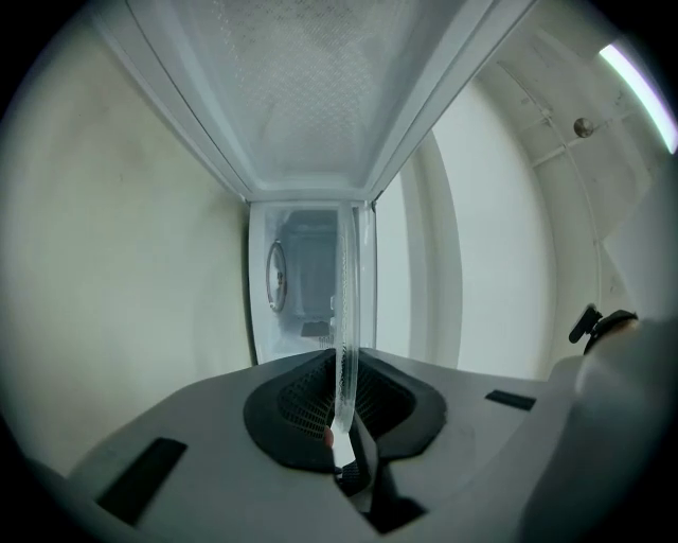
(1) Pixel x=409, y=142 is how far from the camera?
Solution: around 5.6 in
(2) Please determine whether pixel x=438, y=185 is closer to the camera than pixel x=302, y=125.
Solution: no
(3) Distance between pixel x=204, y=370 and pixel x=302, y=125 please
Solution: around 12.5 in
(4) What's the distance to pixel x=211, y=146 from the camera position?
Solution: around 5.0 in
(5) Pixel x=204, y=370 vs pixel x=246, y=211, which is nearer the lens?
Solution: pixel x=204, y=370
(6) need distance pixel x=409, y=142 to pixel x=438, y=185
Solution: around 28.8 in
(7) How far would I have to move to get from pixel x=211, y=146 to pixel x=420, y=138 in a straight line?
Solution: around 9.2 in
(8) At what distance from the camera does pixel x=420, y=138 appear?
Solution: around 5.2 in
